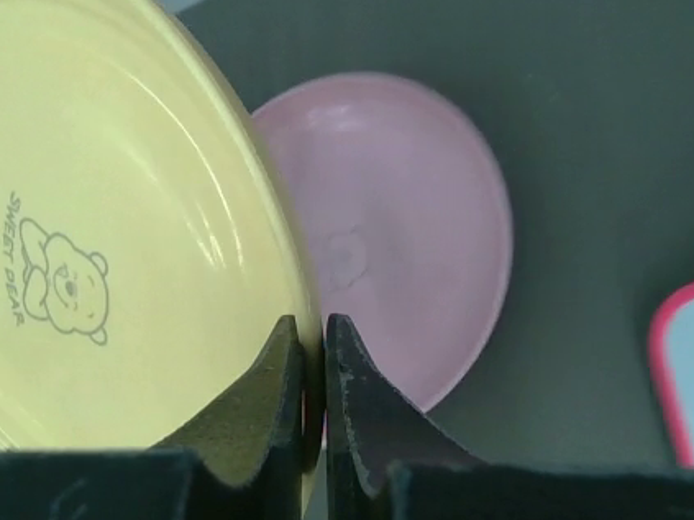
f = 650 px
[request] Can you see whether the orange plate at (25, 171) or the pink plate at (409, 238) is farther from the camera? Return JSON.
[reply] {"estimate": "pink plate"}
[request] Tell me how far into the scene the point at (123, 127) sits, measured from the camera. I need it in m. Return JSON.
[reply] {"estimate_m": 0.158}
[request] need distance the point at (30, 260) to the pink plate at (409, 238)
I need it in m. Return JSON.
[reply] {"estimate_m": 0.195}
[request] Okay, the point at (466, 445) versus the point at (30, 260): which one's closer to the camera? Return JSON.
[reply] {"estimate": "point at (30, 260)"}
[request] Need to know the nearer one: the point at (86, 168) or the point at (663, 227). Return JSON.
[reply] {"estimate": "point at (86, 168)"}
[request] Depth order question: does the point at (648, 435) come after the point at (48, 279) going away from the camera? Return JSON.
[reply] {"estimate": true}
